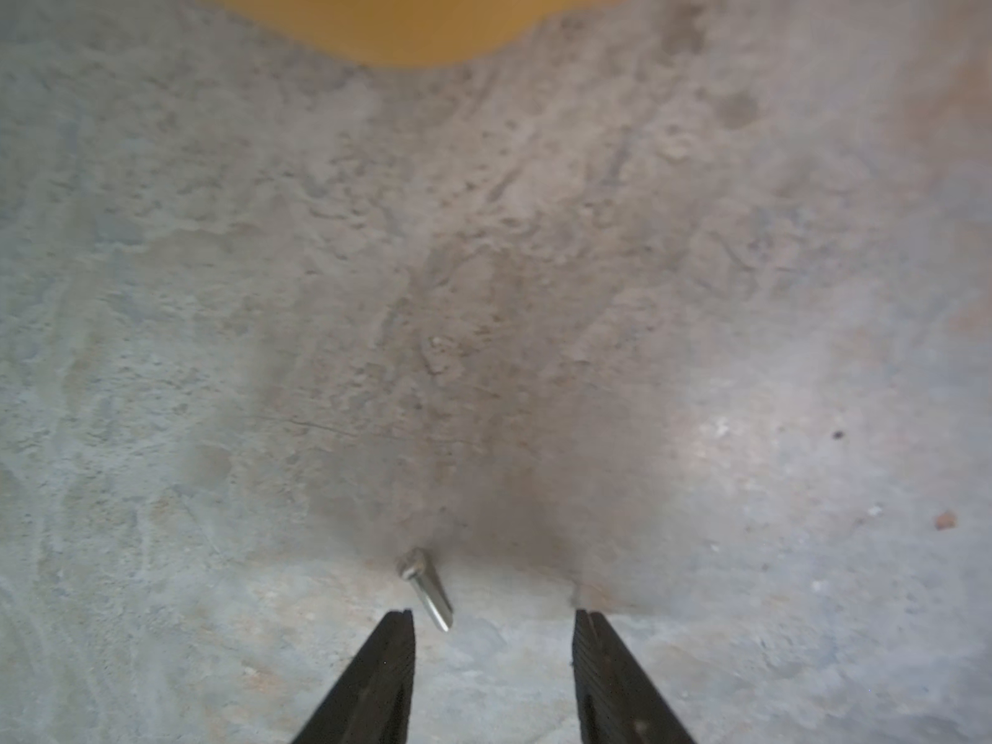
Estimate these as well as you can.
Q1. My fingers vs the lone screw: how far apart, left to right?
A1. Left by 1.8 cm

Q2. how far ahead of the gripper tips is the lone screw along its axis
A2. ~1.1 cm

